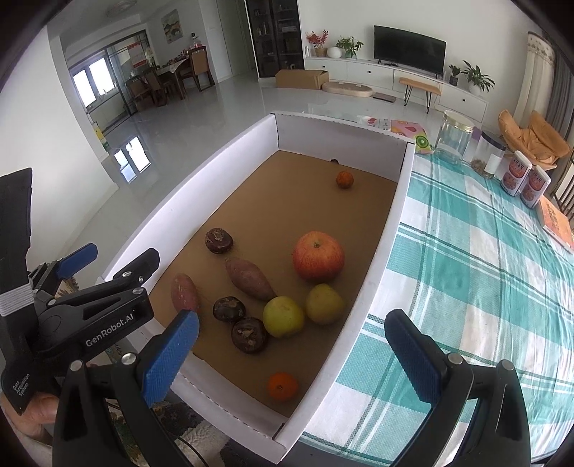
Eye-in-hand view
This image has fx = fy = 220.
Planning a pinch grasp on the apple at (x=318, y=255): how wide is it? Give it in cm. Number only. 6.5
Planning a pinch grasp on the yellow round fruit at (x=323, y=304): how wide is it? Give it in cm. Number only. 4.6
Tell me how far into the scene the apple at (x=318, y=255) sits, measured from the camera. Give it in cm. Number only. 26.4
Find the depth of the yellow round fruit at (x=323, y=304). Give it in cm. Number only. 24.1
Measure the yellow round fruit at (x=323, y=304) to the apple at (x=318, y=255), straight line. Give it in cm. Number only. 5.9
